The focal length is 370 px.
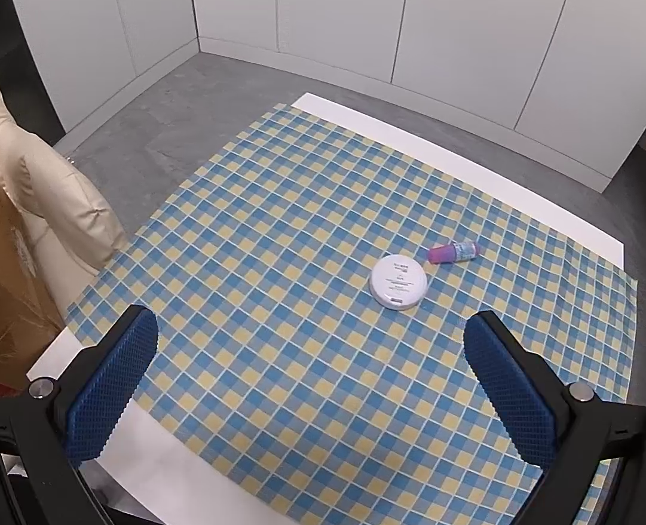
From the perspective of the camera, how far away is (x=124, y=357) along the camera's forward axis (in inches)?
3.42

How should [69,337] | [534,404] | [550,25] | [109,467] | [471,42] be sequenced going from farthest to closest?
[471,42], [550,25], [69,337], [109,467], [534,404]

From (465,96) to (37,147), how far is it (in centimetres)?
121.1

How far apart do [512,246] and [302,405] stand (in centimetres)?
29.7

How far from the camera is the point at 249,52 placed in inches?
52.28

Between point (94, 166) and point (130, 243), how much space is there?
3.008 ft

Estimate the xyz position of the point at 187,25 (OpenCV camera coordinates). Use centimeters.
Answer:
(-58.6, -100.1, 126.0)

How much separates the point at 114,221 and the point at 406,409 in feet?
1.183

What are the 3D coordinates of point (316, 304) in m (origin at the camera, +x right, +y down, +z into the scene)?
(-0.006, 0.041, 0.357)

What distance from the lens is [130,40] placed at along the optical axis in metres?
1.050

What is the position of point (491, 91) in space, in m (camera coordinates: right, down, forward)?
(0.568, -0.542, 1.029)

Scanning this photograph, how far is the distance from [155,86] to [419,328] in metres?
1.448

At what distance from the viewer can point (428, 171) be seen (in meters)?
0.455

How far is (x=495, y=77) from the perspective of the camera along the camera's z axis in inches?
38.55

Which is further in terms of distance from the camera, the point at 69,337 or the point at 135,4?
the point at 135,4

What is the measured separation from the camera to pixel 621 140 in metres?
0.893

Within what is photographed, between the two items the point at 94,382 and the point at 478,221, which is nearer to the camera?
the point at 94,382

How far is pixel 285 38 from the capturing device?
47.51 inches

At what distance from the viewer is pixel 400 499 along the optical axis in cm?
26.6

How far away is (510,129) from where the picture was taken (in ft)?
3.634

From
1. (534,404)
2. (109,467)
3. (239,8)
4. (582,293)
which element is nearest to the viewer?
(534,404)

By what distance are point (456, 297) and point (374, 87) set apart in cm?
109.9

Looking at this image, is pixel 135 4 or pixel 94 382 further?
pixel 135 4
